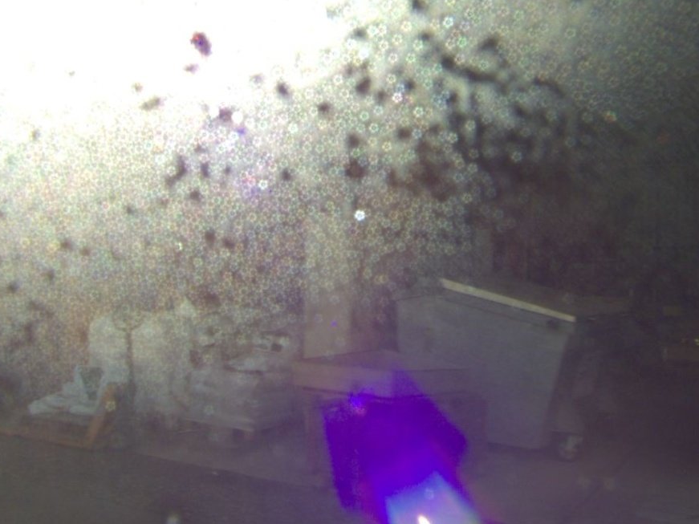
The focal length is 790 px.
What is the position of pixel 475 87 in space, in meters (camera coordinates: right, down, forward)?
(2.23, -2.98, 14.18)

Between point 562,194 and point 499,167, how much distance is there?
5.38 feet

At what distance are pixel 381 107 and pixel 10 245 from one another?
829cm

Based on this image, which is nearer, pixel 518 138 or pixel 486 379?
pixel 486 379

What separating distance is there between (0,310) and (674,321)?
442 inches

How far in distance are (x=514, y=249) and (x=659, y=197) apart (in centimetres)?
896

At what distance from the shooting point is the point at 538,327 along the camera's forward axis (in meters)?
6.40

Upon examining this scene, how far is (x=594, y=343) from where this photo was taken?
6.88 meters

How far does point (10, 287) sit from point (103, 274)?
1.45 meters

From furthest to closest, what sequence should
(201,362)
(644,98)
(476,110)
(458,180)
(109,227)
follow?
1. (458,180)
2. (476,110)
3. (644,98)
4. (109,227)
5. (201,362)

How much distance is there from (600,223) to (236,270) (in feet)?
37.5

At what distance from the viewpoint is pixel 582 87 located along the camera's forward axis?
13.4 m

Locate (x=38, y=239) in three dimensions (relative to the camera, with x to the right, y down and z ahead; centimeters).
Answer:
(-343, -24, 843)

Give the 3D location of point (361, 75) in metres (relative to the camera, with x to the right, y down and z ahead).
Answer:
(0.19, -3.15, 13.86)

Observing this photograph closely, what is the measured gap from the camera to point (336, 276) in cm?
709

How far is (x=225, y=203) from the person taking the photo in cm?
983

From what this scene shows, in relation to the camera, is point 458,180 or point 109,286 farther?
point 458,180

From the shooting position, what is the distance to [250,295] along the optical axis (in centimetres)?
1030

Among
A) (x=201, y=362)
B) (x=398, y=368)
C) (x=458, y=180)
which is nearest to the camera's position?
(x=398, y=368)

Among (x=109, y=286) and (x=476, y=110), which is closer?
(x=109, y=286)

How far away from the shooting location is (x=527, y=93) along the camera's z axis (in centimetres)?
1385

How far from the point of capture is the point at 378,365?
20.9 feet

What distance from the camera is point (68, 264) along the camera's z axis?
8.22 meters
